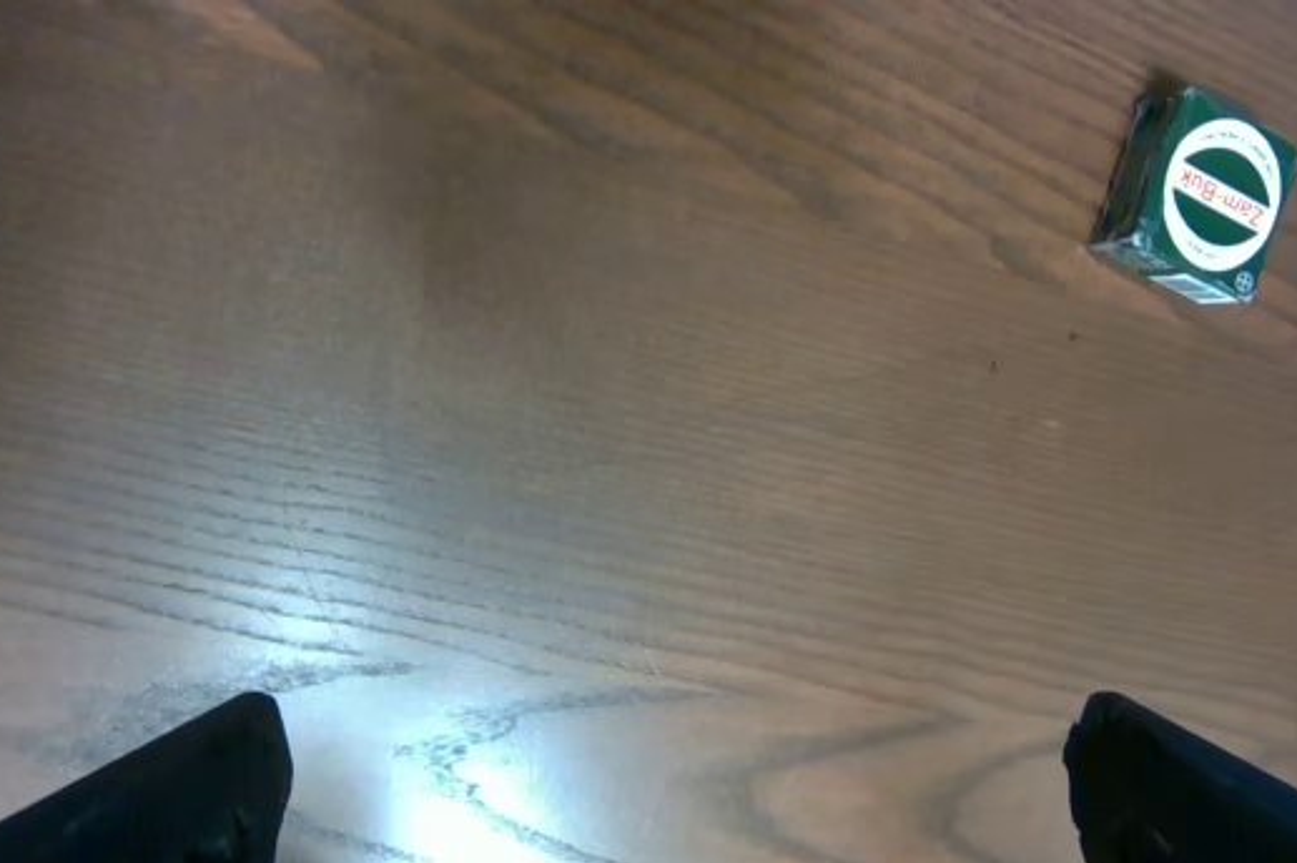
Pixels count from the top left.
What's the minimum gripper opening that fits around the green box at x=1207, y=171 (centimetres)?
~6.5 cm.

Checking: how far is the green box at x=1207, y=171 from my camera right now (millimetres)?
~307 mm.

